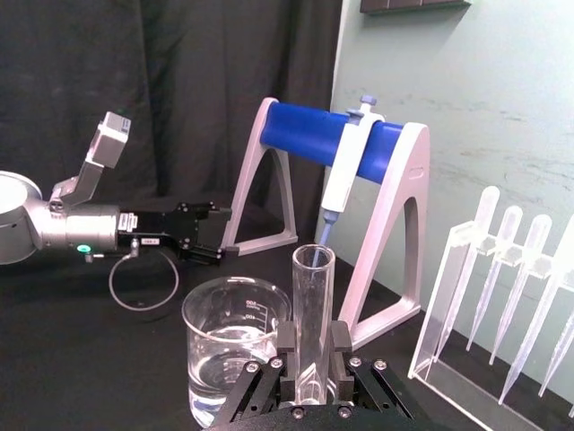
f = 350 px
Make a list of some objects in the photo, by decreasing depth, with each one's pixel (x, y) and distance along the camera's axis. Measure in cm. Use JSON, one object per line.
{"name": "white and blue pipette", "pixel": [349, 154], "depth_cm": 40.8}
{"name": "glass beaker", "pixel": [232, 321], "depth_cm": 36.4}
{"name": "clear acrylic rack", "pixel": [466, 241], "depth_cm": 33.7}
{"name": "plastic transfer pipette", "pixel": [490, 197], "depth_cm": 32.2}
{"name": "plastic transfer pipette", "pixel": [509, 224], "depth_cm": 31.4}
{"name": "plastic transfer pipette", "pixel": [537, 234], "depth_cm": 29.7}

